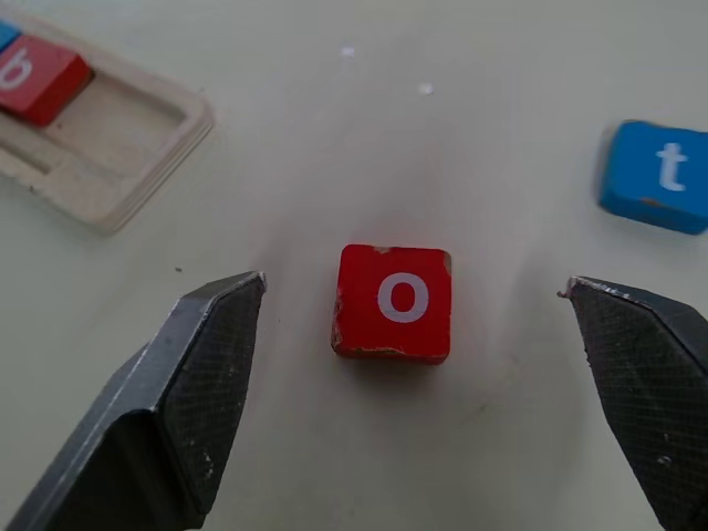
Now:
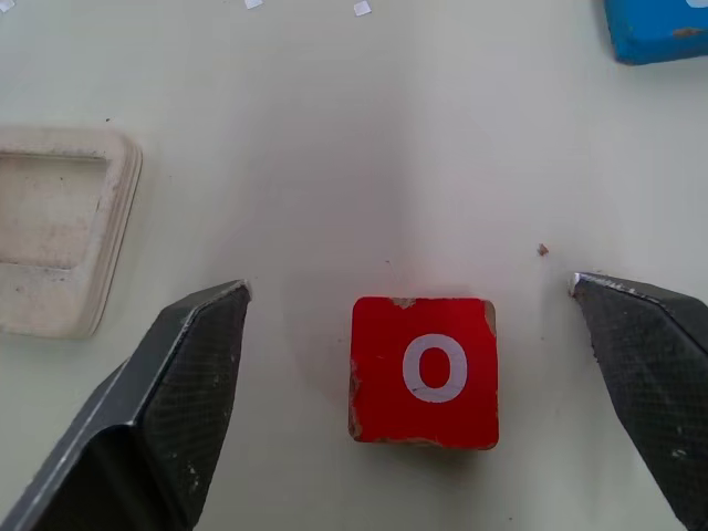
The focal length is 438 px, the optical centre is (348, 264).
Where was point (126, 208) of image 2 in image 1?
[183, 154]
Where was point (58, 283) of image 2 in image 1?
[106, 185]
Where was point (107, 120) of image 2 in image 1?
[201, 89]
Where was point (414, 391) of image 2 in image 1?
moved
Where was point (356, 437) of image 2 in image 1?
moved
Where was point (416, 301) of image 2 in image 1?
moved
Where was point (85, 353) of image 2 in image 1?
[100, 244]
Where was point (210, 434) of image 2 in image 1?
on the gripper
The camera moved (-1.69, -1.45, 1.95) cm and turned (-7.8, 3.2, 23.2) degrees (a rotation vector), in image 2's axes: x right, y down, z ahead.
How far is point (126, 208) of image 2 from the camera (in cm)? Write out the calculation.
In image 1: (183, 154)
Lens distortion: small
Without the rotation = (183, 154) rotated by (7.8, -3.2, -23.2) degrees = (104, 171)
Disparity in y = 171 - 208 = -37 px
Pixels from centre = 171 - 264 = -93 px
Depth = (focal length * move down - pixels from centre * move ahead) / disparity = (438 * (-1.45) - (-93) * 1.95) / (-37) = (-635.1 - (-181.35)) / (-37) = -453.75 / (-37) = 12.3 cm
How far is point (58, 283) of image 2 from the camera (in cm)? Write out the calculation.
In image 1: (106, 185)
Lens distortion: small
Without the rotation = (106, 185) rotated by (7.8, -3.2, -23.2) degrees = (44, 233)
Disparity in y = 233 - 283 = -50 px
Pixels from centre = 233 - 264 = -31 px
Depth = (focal length * move down - pixels from centre * move ahead) / disparity = (438 * (-1.45) - (-31) * 1.95) / (-50) = (-635.1 - (-60.45)) / (-50) = -574.65 / (-50) = 11.5 cm
